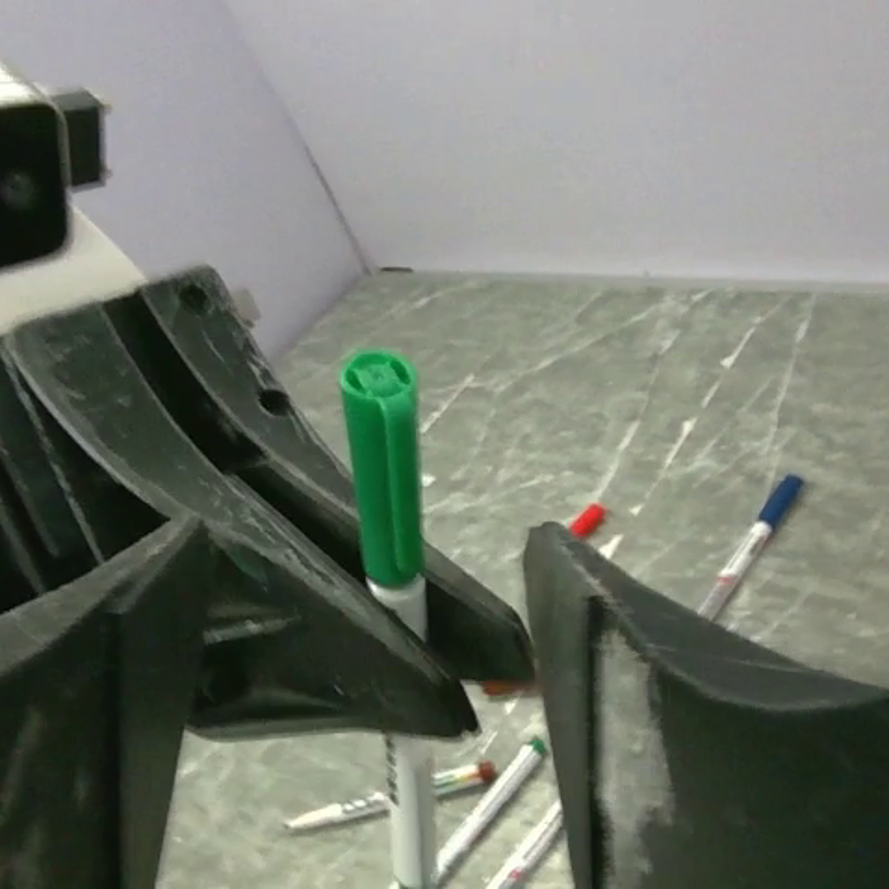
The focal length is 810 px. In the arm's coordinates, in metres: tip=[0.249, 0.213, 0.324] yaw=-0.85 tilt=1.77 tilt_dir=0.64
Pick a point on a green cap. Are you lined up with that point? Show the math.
Green cap: at (377, 379)
Spot straight below the gripper: (387, 569)
Offset right in the picture: about 0.017 m
Offset up in the picture: about -0.003 m
Picture right, in the arm's axes = (cos(yaw), sin(yaw)) = (cos(-0.85), sin(-0.85)) = (0.660, -0.751)
Picture up, in the arm's axes = (-sin(yaw), cos(yaw)) = (0.751, 0.660)
Move = offset right * picture right + offset up * picture up = 0.017 * (0.660, -0.751) + (-0.003) * (0.751, 0.660) = (0.009, -0.015) m
Goal = tip + move = (0.249, 0.213) + (0.009, -0.015) = (0.258, 0.198) m
Length of the move = sqrt(0.009^2 + (-0.015)^2) = 0.017 m
Lined up (within 0.02 m)? 0.017 < 0.02, so yes
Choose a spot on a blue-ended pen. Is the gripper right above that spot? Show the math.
Blue-ended pen: at (787, 489)
Spot straight below the gripper: (387, 569)
Offset right in the picture: about 0.135 m
Offset up in the picture: about 0.272 m
Picture right, in the arm's axes = (cos(yaw), sin(yaw)) = (cos(-0.85), sin(-0.85)) = (0.660, -0.751)
Picture up, in the arm's axes = (-sin(yaw), cos(yaw)) = (0.751, 0.660)
Move = offset right * picture right + offset up * picture up = 0.135 * (0.660, -0.751) + 0.272 * (0.751, 0.660) = (0.293, 0.078) m
Goal = tip + move = (0.249, 0.213) + (0.293, 0.078) = (0.542, 0.291) m
Length of the move = sqrt(0.293^2 + 0.078^2) = 0.303 m
Lined up (within 0.02 m)? 0.303 >= 0.02, so no
